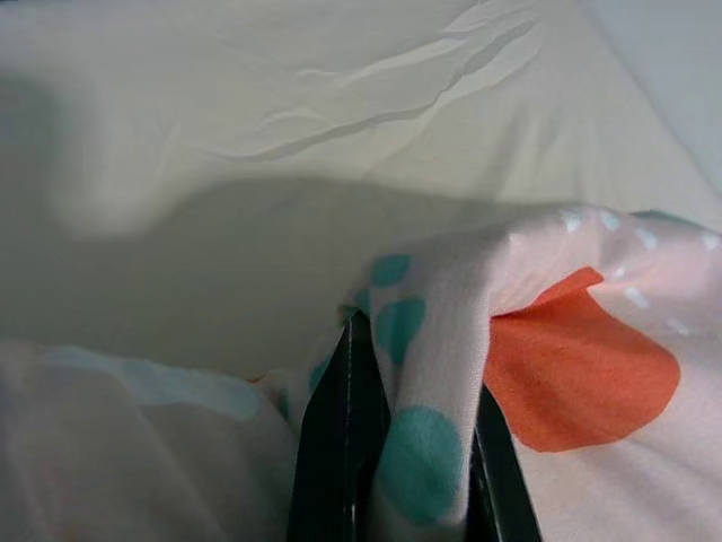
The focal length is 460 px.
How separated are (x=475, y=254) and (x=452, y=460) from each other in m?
0.040

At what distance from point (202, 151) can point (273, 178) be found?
4.2 centimetres

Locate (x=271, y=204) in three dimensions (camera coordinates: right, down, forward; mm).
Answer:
(-51, -36, 259)

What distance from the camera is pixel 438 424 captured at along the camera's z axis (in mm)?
64

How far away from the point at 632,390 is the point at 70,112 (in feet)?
0.926

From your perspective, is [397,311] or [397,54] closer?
[397,311]

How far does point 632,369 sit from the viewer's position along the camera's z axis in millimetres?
113

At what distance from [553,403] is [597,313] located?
0.035m

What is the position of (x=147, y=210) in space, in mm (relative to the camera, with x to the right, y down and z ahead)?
(-111, -30, 238)

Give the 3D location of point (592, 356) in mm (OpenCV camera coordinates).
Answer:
(56, 21, 110)

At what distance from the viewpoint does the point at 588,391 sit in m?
0.109

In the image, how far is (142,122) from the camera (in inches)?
10.06

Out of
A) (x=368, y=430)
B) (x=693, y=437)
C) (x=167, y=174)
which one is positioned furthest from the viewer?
(x=167, y=174)

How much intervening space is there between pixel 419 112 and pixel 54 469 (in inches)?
12.87

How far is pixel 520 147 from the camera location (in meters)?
0.401

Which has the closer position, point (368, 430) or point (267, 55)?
point (368, 430)

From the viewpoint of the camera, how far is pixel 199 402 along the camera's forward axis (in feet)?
0.303

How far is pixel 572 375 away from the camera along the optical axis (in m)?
0.108

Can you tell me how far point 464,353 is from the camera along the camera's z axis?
0.070 m

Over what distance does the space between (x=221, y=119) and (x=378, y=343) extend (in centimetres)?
23.7

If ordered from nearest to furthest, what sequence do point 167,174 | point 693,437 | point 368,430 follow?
point 368,430, point 693,437, point 167,174

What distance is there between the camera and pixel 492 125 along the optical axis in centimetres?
39.4

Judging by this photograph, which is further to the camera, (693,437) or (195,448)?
(693,437)
